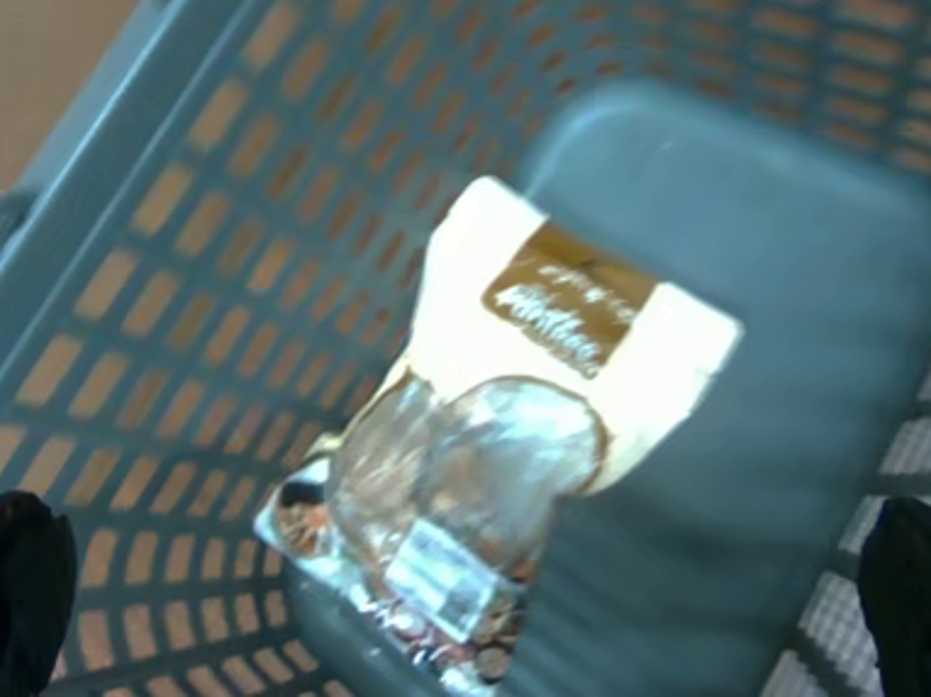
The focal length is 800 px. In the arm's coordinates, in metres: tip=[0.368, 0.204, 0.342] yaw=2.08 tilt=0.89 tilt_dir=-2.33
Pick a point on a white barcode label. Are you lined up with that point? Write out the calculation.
White barcode label: pixel (442, 578)
Spot straight below the gripper: (670, 571)
Error right in the picture ≈ -0.107 m
Error up in the picture ≈ -0.005 m
Picture right, in the arm's axes = (cos(yaw), sin(yaw)) = (cos(2.08), sin(2.08)) = (-0.487, 0.873)
Picture up, in the arm's axes = (-sin(yaw), cos(yaw)) = (-0.873, -0.487)
Move = error right × picture right + error up × picture up = -0.107 × (-0.487, 0.873) + (-0.005) × (-0.873, -0.487) = (0.056, -0.091) m
Goal = tip + move = (0.368, 0.204) + (0.056, -0.091) = (0.424, 0.113) m
Length of the move = √(0.056² + (-0.091)²) = 0.107 m
Lined up (within 0.02 m)? 0.107 ≥ 0.02, so no
